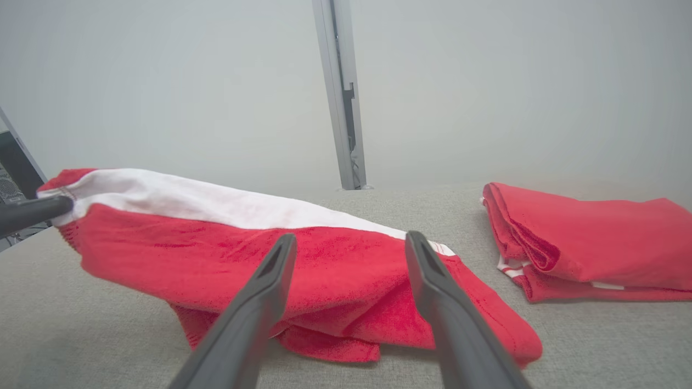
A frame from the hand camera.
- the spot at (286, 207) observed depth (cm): 19
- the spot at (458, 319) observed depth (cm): 7
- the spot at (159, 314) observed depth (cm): 23
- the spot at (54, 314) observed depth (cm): 25
